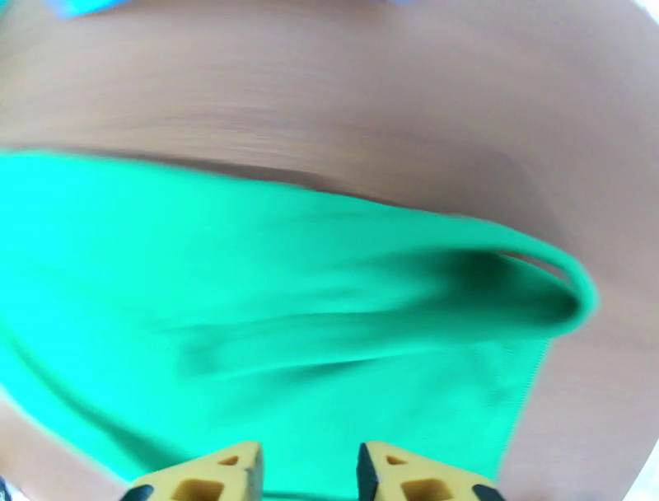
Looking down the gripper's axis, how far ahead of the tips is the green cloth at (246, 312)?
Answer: around 0.084 m
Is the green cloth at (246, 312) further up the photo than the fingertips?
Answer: yes
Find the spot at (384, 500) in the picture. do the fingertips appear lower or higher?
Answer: higher
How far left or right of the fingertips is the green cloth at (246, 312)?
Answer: 0.038 m to the left
